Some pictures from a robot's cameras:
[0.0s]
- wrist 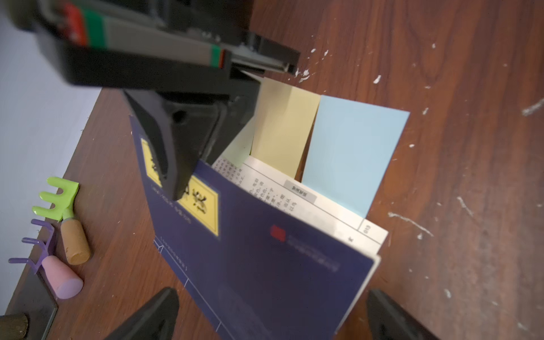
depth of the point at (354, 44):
0.170 meters
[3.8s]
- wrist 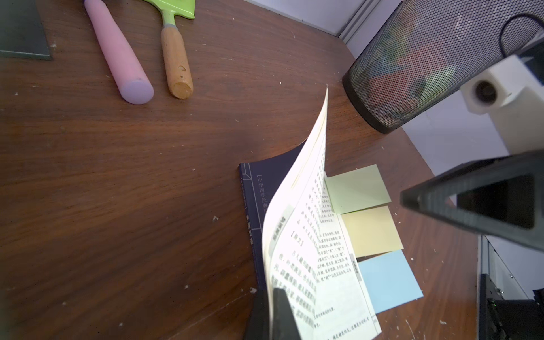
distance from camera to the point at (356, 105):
0.437 meters
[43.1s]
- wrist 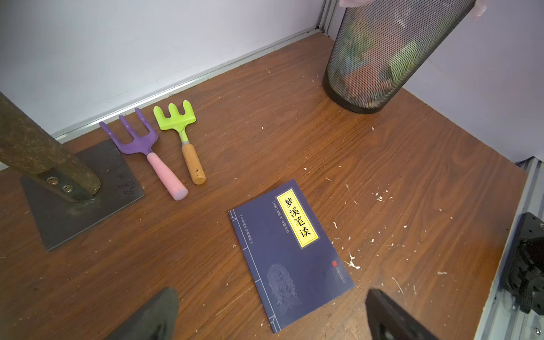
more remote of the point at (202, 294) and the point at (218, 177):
The point at (218, 177)
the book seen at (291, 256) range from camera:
0.309 meters
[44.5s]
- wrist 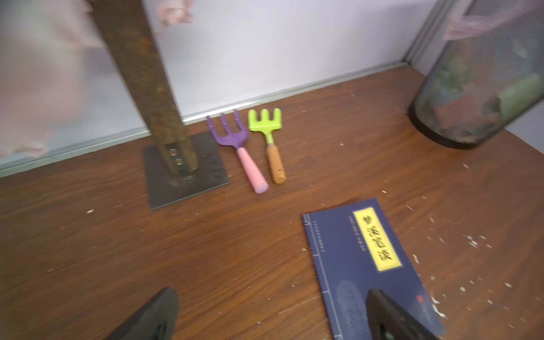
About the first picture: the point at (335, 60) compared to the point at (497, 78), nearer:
The point at (497, 78)
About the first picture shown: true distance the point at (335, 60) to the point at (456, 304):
0.187 meters
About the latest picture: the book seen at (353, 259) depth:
0.297 meters
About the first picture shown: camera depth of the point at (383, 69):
0.154 meters
